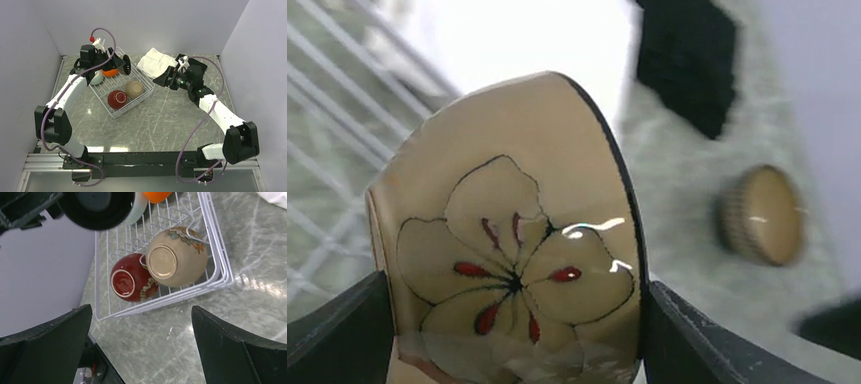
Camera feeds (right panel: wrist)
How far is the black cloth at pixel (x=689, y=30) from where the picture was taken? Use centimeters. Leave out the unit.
57.5

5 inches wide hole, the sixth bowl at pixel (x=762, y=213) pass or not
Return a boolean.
true

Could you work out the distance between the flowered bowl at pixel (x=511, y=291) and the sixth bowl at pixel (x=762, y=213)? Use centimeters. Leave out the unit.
47.7

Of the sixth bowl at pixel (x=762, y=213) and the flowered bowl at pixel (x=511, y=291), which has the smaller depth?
flowered bowl

